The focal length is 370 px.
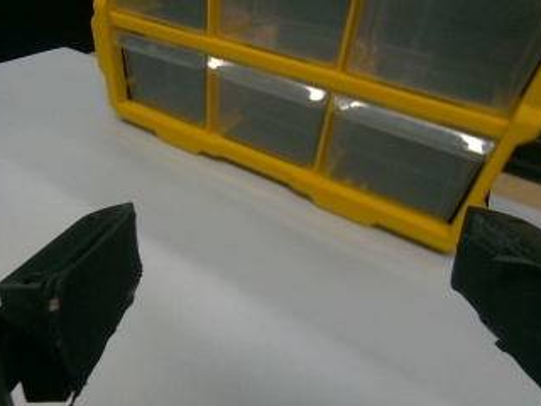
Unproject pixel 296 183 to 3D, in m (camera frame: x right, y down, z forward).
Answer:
(0.024, -0.018, 0.345)

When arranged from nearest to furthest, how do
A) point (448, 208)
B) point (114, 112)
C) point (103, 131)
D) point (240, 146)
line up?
point (448, 208) → point (240, 146) → point (103, 131) → point (114, 112)

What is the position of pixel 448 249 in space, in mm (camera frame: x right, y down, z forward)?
(144, 38, 301)

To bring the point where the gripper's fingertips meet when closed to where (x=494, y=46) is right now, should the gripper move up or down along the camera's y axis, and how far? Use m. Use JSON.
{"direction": "up", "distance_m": 0.102}

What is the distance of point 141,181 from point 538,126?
12.32 inches

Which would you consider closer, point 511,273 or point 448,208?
point 511,273

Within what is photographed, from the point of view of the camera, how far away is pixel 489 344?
253mm

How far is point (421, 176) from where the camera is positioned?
29.3cm

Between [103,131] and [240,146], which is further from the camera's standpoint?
[103,131]

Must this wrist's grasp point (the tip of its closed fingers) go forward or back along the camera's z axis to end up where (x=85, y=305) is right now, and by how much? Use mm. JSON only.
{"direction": "back", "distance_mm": 43}

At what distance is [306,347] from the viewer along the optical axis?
237mm

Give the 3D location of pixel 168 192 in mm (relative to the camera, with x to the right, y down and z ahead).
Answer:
(-96, -10, 341)

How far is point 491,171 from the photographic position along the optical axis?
256mm

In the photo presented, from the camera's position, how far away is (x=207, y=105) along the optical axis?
361 millimetres

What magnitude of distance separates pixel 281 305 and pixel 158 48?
260 mm

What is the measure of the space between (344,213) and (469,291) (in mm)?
249

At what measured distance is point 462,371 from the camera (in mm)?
236

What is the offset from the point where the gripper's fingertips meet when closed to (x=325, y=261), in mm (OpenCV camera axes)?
(39, 40, 184)

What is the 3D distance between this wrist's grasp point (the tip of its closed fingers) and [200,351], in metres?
0.152

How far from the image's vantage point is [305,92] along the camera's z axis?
0.975 feet

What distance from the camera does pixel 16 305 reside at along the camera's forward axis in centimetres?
6.0

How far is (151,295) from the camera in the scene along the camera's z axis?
0.254m

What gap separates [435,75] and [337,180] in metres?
0.117

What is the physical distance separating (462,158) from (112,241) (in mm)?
259

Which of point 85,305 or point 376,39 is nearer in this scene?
point 85,305

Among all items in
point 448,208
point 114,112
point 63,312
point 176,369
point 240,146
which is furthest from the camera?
point 114,112

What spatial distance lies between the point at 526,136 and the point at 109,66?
38.3 cm
